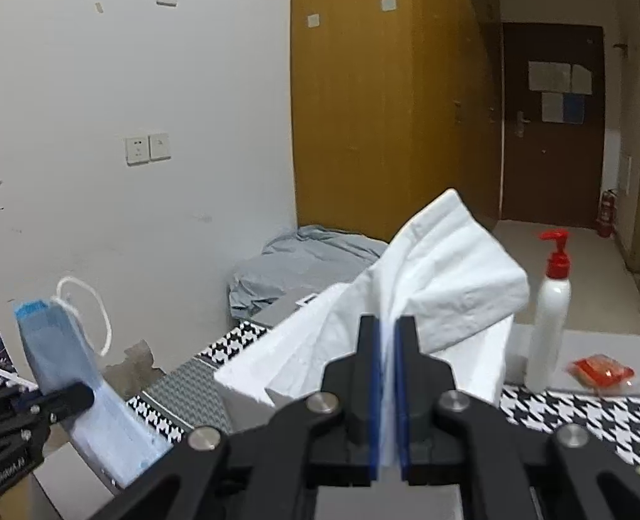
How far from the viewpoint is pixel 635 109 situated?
2058 mm

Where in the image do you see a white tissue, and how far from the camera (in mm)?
(448, 282), 146 mm

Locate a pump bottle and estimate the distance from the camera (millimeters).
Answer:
[549, 321], 367 millimeters

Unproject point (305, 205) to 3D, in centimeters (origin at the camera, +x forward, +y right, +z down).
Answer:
(181.6, -6.9, -25.5)

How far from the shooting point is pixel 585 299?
6.538 ft

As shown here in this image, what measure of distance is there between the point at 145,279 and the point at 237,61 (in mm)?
884

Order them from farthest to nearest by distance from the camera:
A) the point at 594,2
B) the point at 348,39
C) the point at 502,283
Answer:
the point at 594,2
the point at 348,39
the point at 502,283

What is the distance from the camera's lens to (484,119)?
259.6 cm

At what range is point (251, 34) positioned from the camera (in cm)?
136.9

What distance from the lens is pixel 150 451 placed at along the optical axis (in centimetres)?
18.7

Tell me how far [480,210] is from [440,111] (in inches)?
51.97

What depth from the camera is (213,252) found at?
145.0 cm

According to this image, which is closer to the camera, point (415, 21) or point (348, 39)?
point (415, 21)

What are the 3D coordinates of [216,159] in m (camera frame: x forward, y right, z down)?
(1.381, -0.400, -0.368)

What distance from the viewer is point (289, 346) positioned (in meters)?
0.290

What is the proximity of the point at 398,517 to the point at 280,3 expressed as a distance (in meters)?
1.815

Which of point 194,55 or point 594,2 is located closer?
point 194,55

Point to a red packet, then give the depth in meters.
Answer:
(602, 372), 0.371 meters

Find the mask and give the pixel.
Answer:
(58, 345)

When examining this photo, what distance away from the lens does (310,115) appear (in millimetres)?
1637

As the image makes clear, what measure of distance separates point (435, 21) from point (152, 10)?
1.214m
